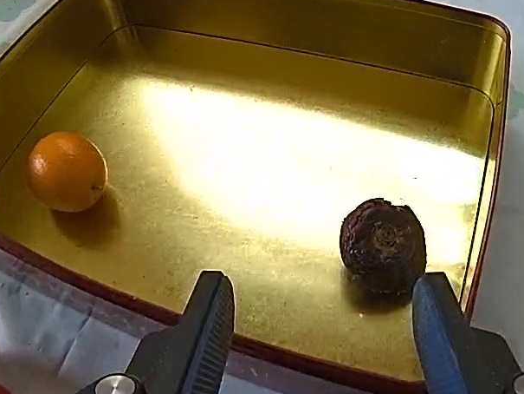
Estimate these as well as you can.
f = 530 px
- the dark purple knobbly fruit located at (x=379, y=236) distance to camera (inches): 7.8
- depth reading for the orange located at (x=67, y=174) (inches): 8.4
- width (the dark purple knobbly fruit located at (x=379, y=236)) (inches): 1.3
